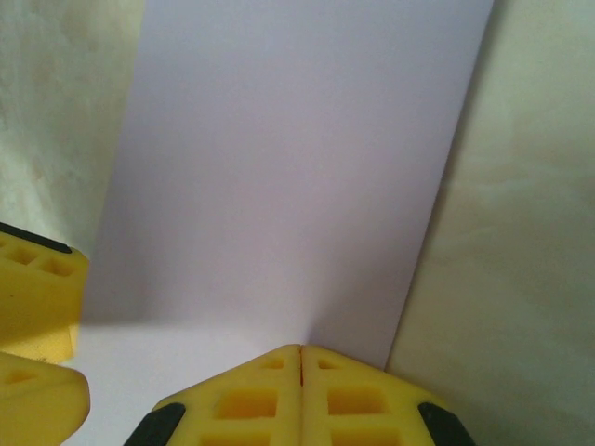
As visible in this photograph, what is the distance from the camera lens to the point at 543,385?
0.063 metres

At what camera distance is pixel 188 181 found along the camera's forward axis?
113mm

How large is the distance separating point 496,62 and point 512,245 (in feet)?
0.101

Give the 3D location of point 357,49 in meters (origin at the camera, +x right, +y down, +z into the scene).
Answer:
(0.012, -0.036, 0.075)

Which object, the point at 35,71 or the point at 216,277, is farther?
the point at 35,71

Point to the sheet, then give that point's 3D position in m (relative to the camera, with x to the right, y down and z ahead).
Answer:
(288, 167), at (-0.002, -0.014, 0.089)

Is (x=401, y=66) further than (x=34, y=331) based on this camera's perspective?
No

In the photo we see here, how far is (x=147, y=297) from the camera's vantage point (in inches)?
4.98

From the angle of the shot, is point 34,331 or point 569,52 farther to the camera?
point 34,331

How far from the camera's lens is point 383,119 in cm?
7.3

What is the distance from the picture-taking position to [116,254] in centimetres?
13.6

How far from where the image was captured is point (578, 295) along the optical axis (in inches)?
2.28

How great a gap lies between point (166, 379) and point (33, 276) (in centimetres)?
5.5

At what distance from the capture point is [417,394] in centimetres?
6.7

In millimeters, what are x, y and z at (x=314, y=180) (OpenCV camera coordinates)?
(4, -11, 85)

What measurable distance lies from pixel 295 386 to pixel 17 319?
4.19 inches

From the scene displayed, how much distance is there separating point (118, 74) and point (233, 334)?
0.102 metres

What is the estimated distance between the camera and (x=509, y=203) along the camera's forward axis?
62 millimetres
